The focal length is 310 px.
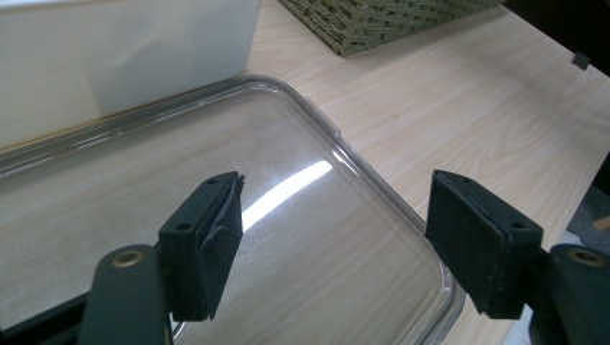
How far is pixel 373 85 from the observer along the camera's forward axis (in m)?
0.28

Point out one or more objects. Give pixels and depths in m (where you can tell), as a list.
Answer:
- clear plastic tray (108, 200)
- white divided box (108, 58): 0.153 m

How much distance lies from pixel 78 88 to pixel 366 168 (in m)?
0.17

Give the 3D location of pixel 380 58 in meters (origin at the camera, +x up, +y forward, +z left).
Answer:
(0.112, 0.305, -0.073)

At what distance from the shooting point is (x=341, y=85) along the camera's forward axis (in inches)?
10.42

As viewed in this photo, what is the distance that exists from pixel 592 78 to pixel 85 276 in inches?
23.06

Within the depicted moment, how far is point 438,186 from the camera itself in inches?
3.67

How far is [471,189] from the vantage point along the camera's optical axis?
86 millimetres

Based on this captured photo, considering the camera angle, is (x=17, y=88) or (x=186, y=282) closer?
(x=186, y=282)

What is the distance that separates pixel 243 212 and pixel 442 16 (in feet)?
1.13

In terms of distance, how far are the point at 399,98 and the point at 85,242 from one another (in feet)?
0.81

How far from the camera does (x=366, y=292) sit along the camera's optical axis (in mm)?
167

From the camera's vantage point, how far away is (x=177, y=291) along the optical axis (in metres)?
0.07

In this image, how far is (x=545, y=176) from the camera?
0.887 feet

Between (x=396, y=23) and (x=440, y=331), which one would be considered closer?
(x=440, y=331)

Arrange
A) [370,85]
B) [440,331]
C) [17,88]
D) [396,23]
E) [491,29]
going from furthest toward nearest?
[491,29]
[396,23]
[370,85]
[440,331]
[17,88]

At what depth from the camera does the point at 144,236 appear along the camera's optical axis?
15.3 centimetres

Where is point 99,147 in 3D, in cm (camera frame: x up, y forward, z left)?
(1.4, 17.3, 11.5)
